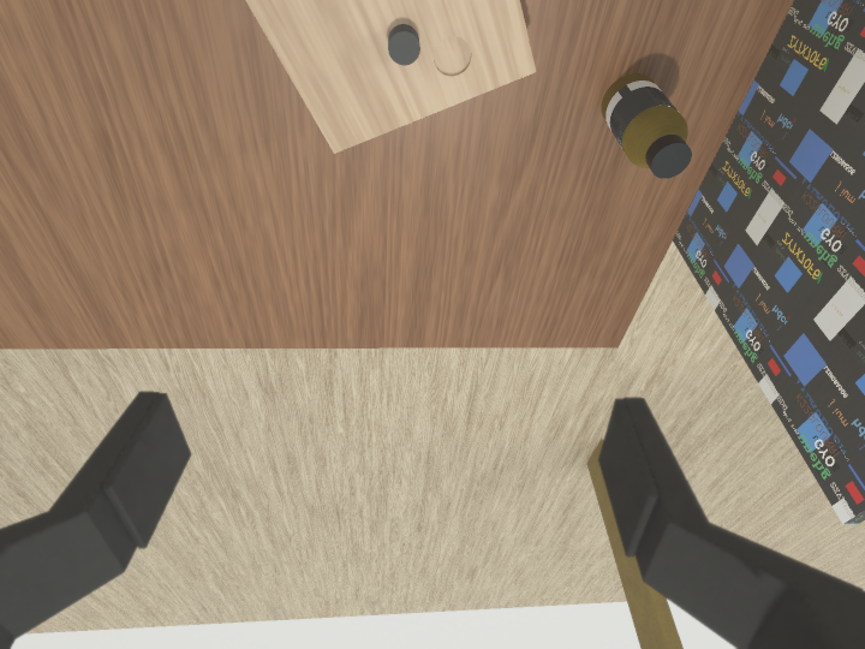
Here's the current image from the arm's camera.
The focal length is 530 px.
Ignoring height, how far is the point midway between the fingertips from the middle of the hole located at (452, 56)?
~7.1 centimeters
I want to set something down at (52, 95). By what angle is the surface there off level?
~0°
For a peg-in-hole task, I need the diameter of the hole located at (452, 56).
~2.7 centimeters
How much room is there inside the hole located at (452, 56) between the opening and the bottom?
~0.3 centimeters
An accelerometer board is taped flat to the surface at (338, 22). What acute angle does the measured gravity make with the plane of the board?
~90°
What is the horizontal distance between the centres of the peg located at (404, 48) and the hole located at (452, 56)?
~3.6 centimeters
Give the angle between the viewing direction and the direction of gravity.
~47°
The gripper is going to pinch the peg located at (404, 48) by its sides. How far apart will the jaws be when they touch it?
~2.2 centimeters
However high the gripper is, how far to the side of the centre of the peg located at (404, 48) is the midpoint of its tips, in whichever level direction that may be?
~4.4 centimeters
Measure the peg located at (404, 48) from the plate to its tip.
~1.4 centimeters
